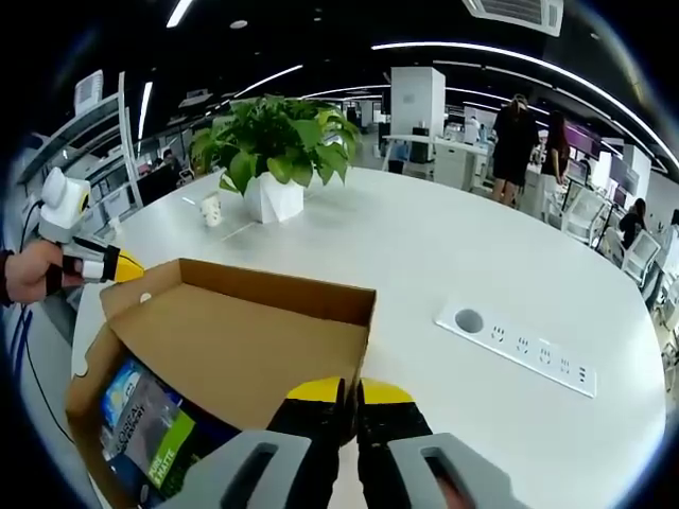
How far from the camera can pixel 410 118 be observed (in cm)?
409.0

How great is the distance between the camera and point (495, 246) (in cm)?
40.3

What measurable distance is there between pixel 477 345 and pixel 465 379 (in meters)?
0.05

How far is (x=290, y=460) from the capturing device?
0.146ft

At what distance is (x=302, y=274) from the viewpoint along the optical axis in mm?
346

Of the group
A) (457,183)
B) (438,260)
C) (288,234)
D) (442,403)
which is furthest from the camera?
(457,183)

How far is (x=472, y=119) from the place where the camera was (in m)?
4.00

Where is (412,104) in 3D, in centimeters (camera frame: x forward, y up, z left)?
(387.8, 381.7, -145.2)

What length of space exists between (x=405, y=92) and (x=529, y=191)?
12.483 ft

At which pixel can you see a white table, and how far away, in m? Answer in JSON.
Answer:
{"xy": [476, 255], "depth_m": 0.377}

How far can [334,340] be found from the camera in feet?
0.65

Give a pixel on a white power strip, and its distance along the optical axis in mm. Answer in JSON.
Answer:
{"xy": [520, 346], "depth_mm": 217}

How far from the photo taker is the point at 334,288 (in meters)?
0.21

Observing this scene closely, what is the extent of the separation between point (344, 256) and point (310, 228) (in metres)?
0.13

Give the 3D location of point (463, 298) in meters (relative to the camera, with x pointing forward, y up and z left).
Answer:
(0.292, -0.038, -0.166)

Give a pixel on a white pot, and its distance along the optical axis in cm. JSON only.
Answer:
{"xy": [274, 197], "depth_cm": 45.0}

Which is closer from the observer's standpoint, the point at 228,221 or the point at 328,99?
the point at 228,221

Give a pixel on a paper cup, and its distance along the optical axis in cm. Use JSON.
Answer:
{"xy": [209, 209], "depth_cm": 47.9}

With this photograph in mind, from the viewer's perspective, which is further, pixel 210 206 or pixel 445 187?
pixel 445 187

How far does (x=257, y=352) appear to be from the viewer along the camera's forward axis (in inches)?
6.76

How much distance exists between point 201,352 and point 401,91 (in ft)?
18.84
